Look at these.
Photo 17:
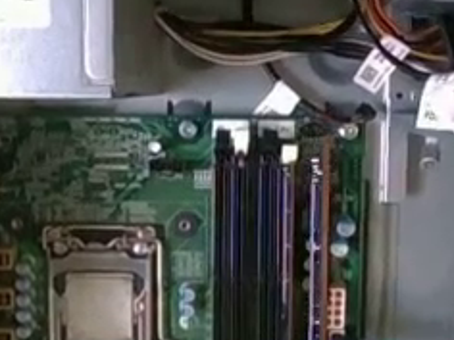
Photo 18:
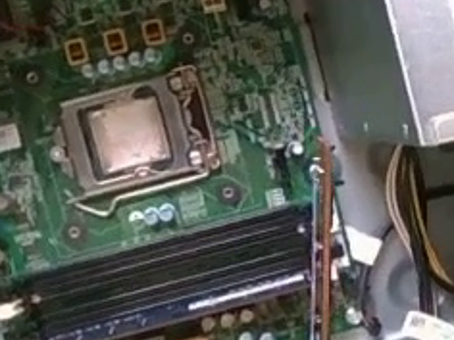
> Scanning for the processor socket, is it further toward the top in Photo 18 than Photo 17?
yes
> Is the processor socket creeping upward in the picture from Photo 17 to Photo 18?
yes
